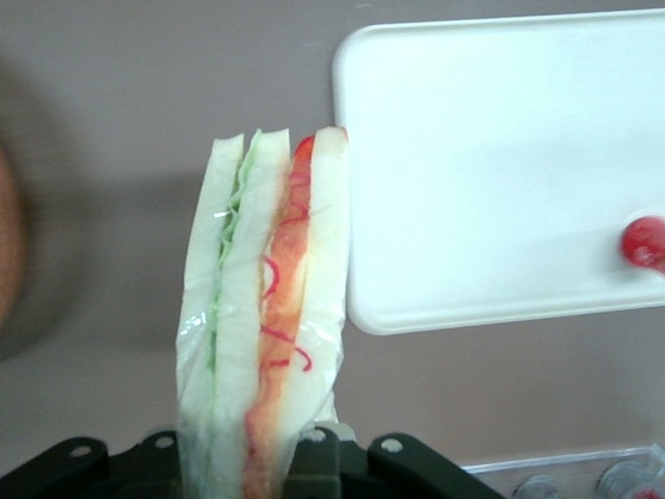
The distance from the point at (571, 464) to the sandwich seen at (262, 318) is 52.1 centimetres.
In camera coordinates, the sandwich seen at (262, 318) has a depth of 12.1 centimetres.
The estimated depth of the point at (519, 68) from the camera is 39.0 centimetres.
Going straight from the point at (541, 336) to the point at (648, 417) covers 16.5 centimetres.
